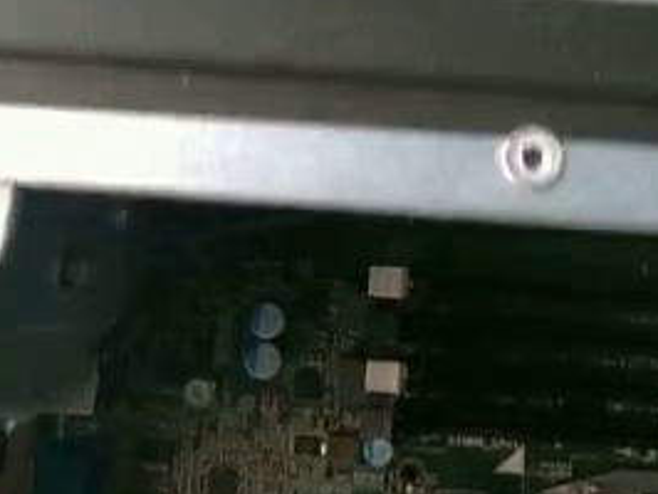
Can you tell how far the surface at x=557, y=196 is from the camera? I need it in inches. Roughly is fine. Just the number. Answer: 3
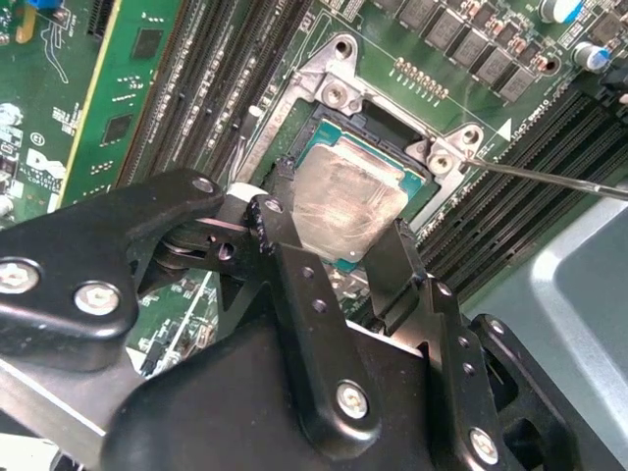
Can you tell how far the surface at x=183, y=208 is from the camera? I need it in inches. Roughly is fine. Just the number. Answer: 4
